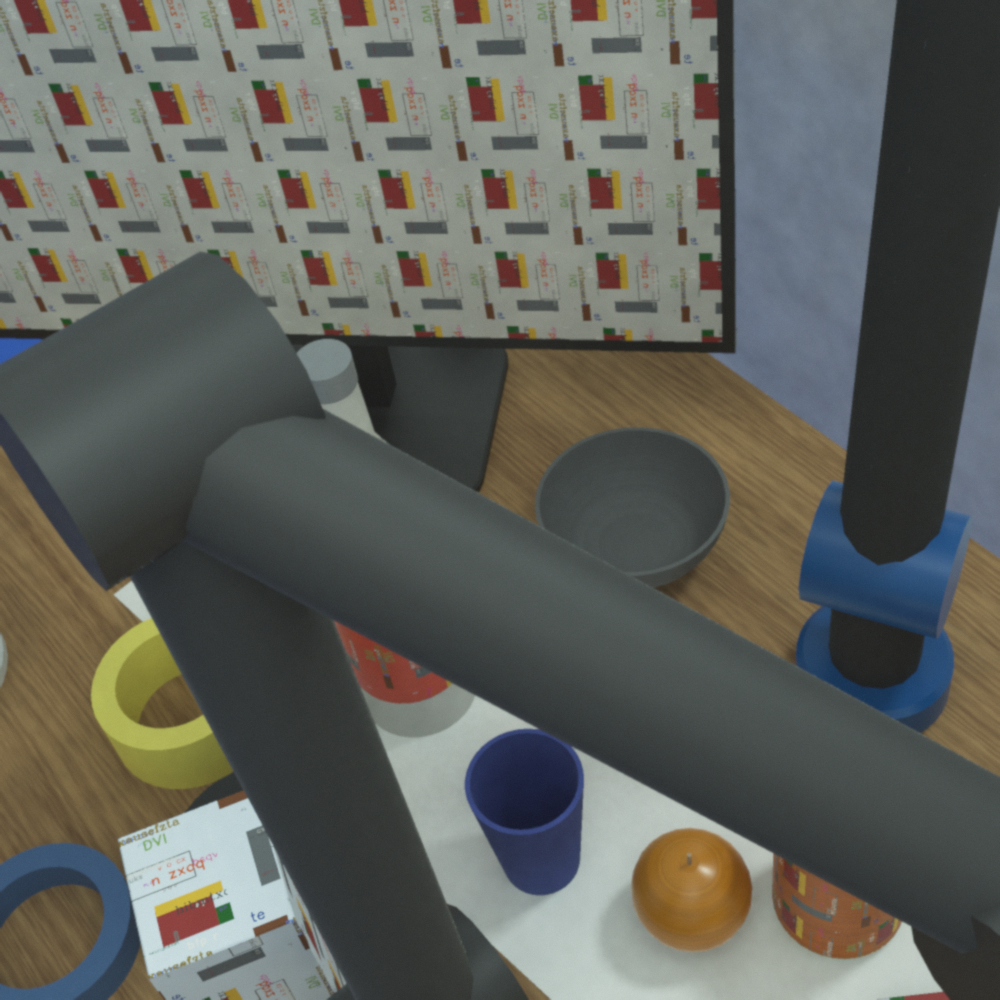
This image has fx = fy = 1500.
Question: Using depth, how far is the box at (x=223, y=910) from the cup at (x=529, y=797)? [cm] A rough figure will do. Use a full sentence.
Answer: The distance of the box at (x=223, y=910) from the cup at (x=529, y=797) is about 24cm.

Question: From where this photo was taken, how far away is the box at (x=223, y=910)? [cm] A rough figure will do. Use a full sentence.
Answer: From where the picture was taken, the box at (x=223, y=910) is about 69cm away.

Question: Of the two, the bowl at (x=637, y=501) and the cup at (x=529, y=797), which is closest to the camera? Use a full sentence.
Answer: Depth-wise, of the bowl at (x=637, y=501) and the cup at (x=529, y=797), the nearer is the cup.

Question: Which sits further from the lens, the point at (x=974, y=328) or the monitor at (x=383, y=180)? Use a full sentence.
Answer: Of the pair the monitor at (x=383, y=180) and the point at (x=974, y=328), the one farther out is the monitor at (x=383, y=180).

Question: Which is the closer of the two, the point at (x=401, y=456) or the point at (x=644, y=554)? Use a full sentence.
Answer: Of the point at (x=401, y=456) and the point at (x=644, y=554), the shallower in depth is the point at (x=401, y=456).

